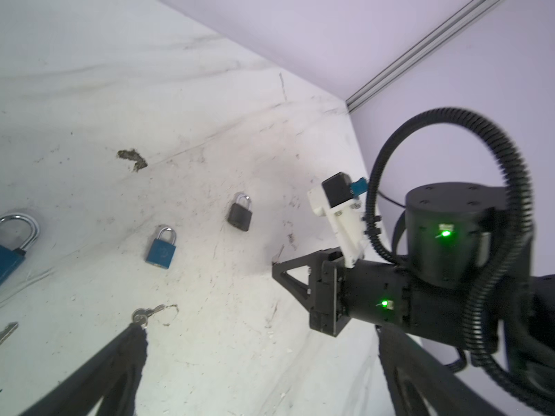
With the picture turned half a revolution, where would the silver shackle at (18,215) lie relative to the gripper, right or left?
Answer:
Right.
Would sliding the black padlock at (240,214) a little rightward in the image bring it nearer to the silver shackle?
Answer:
No.
